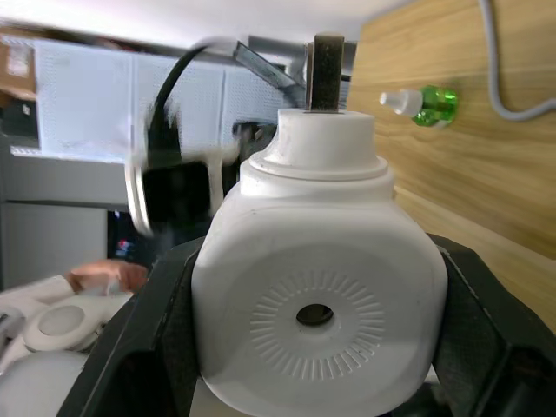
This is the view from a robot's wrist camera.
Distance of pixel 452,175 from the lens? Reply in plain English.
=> The camera sees pixel 452,175 at a depth of 36.8 centimetres.
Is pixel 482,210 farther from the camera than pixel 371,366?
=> Yep
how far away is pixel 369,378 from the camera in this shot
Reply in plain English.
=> The distance between the camera and pixel 369,378 comes out to 7.9 centimetres.
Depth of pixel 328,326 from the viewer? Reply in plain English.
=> Seen from the camera, pixel 328,326 lies at a depth of 8.0 centimetres.
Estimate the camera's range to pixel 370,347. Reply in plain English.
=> From the lens, pixel 370,347 is about 7.8 centimetres away.
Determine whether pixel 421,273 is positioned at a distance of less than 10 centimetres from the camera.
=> Yep
